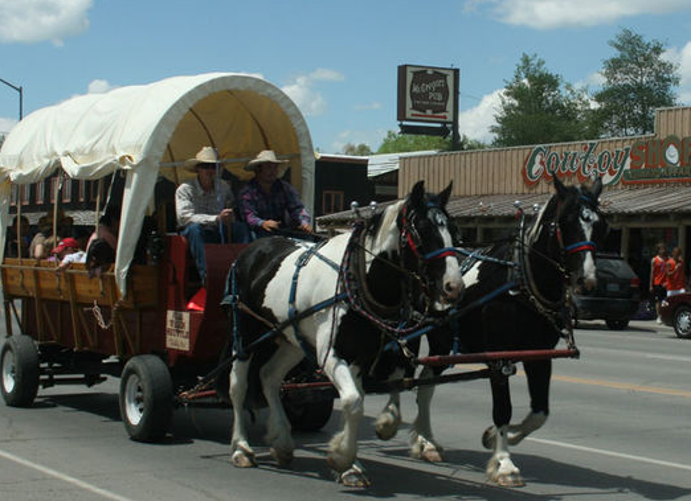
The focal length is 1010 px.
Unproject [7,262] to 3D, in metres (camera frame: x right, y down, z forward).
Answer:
(-4.02, 0.14, 12.00)

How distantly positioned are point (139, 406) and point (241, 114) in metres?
3.32

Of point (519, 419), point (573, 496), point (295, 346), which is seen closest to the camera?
point (573, 496)

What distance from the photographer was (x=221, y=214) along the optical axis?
8808mm

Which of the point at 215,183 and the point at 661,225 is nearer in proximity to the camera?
the point at 215,183

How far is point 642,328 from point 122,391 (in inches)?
783

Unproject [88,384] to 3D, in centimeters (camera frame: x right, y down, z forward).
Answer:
(-284, 148, 1112)

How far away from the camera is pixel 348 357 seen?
7.19 m

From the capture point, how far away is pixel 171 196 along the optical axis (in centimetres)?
1073

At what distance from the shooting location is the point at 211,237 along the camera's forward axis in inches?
361

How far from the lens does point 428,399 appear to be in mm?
8314

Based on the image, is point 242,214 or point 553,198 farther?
point 242,214

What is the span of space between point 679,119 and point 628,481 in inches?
999

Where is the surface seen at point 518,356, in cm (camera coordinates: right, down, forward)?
(122, 75, 712)

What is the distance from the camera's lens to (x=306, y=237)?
921 cm

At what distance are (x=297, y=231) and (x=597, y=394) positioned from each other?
5228 millimetres

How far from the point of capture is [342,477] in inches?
285

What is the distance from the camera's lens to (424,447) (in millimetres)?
8346

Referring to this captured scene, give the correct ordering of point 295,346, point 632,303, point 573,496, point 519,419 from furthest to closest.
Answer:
point 632,303
point 519,419
point 295,346
point 573,496

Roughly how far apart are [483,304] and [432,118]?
142 ft

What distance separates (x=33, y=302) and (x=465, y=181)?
2802cm

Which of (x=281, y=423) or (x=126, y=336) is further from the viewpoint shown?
(x=126, y=336)

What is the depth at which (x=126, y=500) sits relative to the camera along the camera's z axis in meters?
6.78
